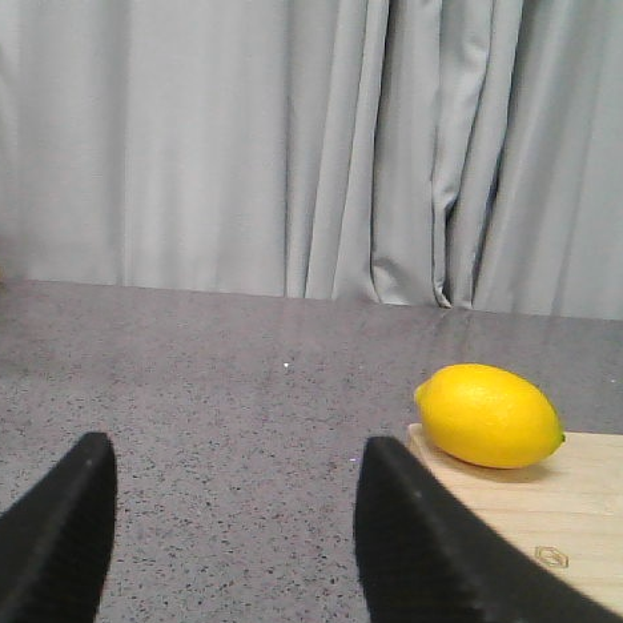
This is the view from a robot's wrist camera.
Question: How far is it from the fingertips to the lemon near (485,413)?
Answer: About 328 mm.

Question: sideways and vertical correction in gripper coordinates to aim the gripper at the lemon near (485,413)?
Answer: Right 153 mm, then down 139 mm.

